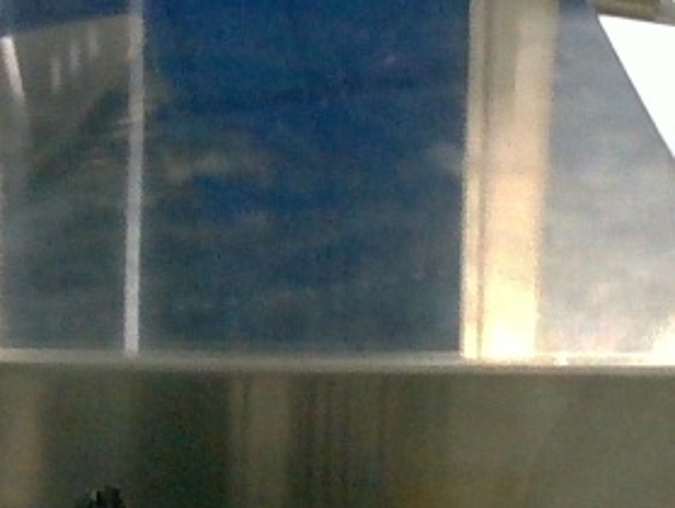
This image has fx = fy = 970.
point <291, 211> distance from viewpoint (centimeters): 25
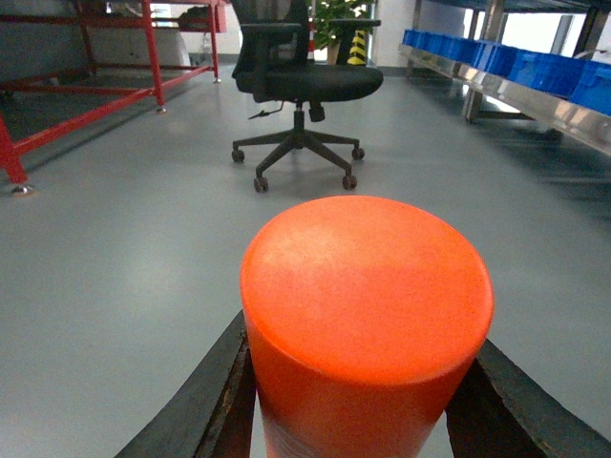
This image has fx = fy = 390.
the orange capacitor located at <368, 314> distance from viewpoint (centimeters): 6
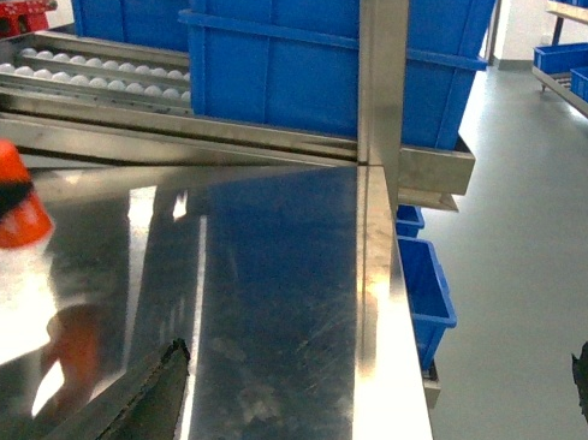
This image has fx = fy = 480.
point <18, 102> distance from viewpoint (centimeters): 80
